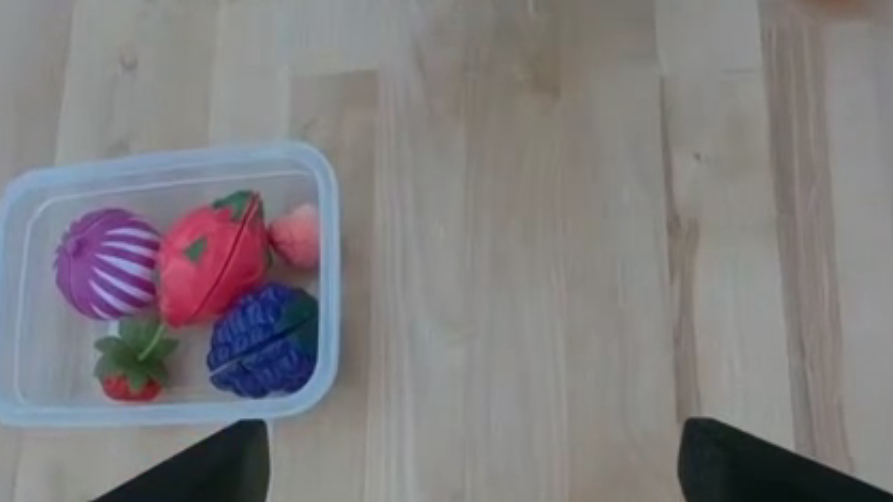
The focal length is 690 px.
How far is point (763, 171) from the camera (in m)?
0.316
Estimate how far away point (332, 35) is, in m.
0.372
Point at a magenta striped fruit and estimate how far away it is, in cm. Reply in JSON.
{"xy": [107, 263], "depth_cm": 32.5}
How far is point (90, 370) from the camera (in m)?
0.357
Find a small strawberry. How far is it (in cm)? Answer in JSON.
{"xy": [131, 362], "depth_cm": 32.4}
